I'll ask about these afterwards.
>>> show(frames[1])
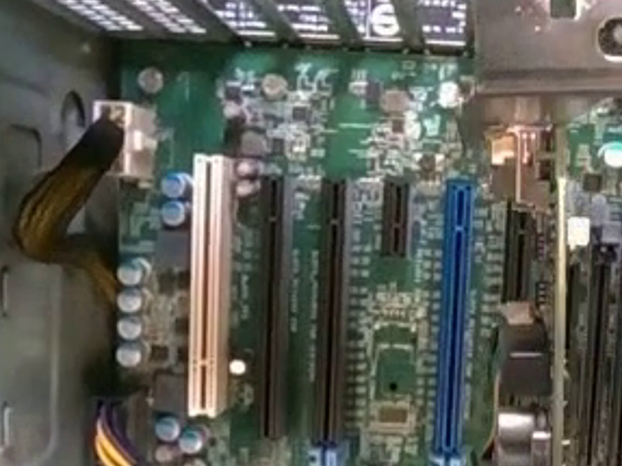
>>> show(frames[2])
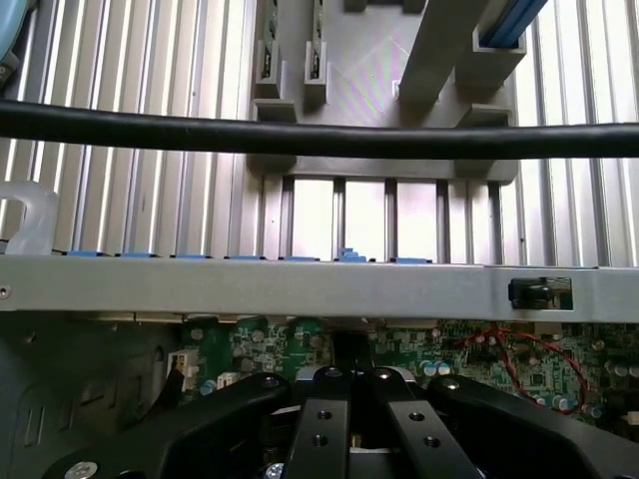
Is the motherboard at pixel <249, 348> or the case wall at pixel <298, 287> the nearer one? case wall
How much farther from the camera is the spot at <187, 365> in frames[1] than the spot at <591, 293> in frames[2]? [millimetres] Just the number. 181
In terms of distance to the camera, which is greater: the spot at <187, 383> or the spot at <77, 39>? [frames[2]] spot at <77, 39>
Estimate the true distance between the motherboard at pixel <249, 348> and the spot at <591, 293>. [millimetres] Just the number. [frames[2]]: 203
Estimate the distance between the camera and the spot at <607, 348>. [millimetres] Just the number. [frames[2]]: 261
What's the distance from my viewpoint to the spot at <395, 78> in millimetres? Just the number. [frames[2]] 307
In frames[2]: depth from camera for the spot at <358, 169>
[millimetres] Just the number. 299
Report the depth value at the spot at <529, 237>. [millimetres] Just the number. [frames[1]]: 269
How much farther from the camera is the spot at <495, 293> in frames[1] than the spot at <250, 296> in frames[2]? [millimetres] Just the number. 165
